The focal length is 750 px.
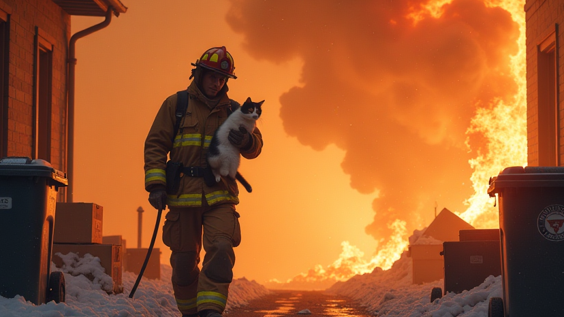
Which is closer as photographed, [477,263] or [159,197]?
[159,197]

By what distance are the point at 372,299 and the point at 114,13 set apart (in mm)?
6191

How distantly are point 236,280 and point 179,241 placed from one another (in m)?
9.07

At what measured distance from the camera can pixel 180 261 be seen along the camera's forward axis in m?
6.49

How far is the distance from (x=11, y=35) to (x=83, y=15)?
280 centimetres

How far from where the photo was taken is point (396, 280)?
1436 centimetres

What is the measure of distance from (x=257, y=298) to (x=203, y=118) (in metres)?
7.84

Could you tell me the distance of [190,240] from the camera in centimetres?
646

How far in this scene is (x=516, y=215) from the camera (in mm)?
5180

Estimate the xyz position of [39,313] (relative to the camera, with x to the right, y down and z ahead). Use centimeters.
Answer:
(-184, 118, 563)

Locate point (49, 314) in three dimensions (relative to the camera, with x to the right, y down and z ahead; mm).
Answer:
(-1729, 1162, 5515)

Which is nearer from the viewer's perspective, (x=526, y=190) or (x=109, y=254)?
(x=526, y=190)

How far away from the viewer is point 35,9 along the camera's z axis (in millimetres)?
9880

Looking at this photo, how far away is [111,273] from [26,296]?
2.31m

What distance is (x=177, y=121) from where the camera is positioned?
6.60 m

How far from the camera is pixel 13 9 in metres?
8.90

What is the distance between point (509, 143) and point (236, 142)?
10.3 m

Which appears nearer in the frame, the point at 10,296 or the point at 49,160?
the point at 10,296

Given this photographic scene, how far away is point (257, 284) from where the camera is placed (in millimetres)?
16361

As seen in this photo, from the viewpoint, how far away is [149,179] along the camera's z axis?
6.35m

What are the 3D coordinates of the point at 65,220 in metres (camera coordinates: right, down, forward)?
(-2.55, 0.73, 8.72)

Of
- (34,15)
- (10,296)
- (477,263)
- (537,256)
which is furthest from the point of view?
(34,15)

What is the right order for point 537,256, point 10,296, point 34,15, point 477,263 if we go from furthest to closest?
point 34,15, point 477,263, point 10,296, point 537,256
